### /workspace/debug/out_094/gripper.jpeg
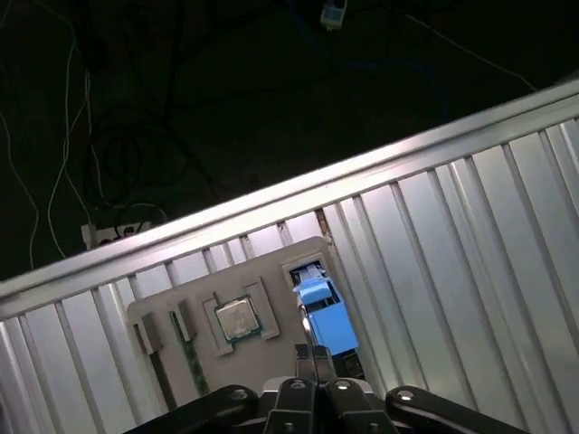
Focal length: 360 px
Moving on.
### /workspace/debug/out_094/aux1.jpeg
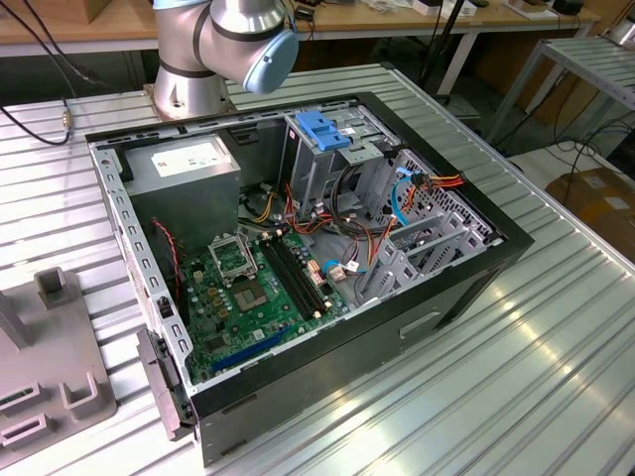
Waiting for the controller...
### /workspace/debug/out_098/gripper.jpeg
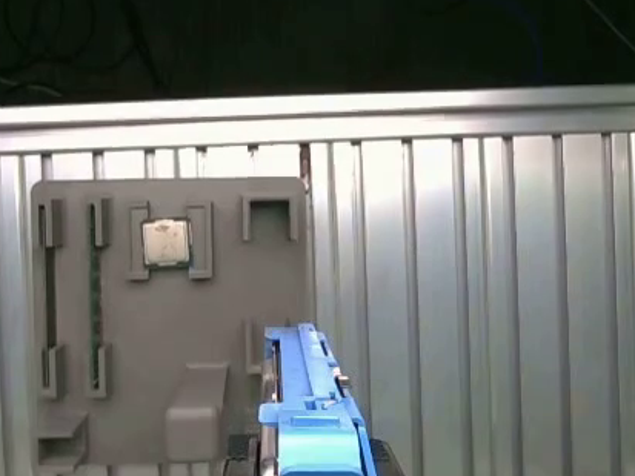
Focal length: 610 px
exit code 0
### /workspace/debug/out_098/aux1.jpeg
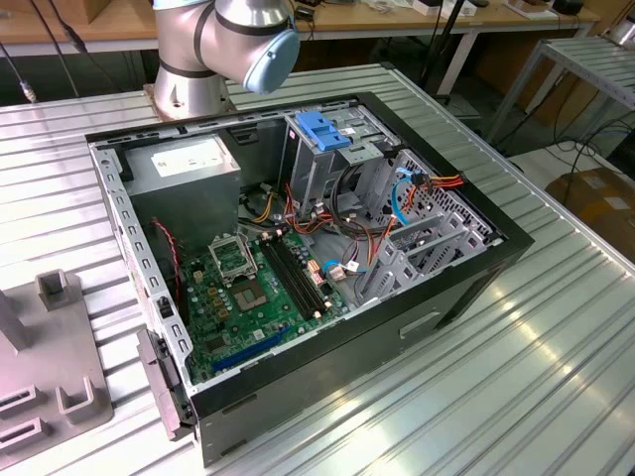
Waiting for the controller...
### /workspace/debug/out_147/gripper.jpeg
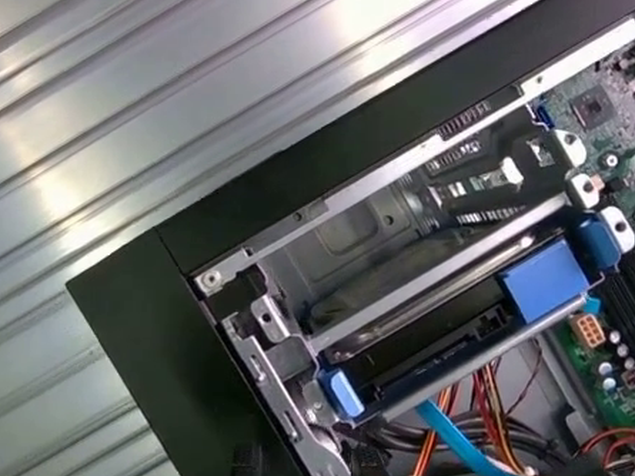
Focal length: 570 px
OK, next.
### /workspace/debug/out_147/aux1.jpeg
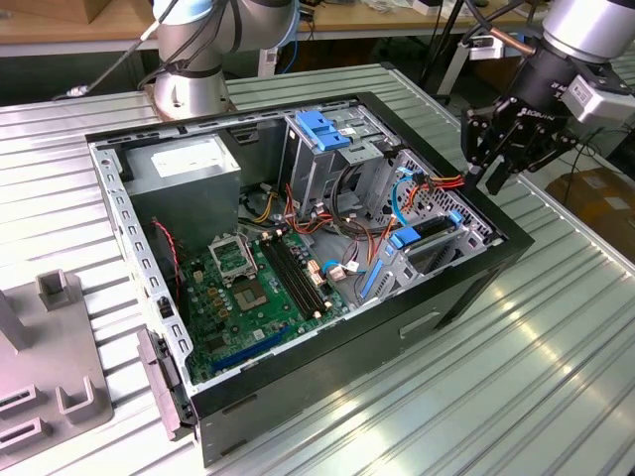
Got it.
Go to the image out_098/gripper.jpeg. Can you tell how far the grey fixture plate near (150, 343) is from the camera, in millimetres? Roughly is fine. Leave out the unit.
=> 451
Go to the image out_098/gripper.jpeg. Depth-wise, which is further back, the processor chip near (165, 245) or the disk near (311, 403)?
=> processor chip
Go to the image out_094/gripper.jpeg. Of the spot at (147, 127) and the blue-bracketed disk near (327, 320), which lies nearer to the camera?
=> blue-bracketed disk near (327, 320)
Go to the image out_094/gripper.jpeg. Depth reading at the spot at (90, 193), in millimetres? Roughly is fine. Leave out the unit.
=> 1201
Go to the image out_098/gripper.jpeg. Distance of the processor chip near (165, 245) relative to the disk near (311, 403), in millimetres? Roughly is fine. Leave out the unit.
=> 313
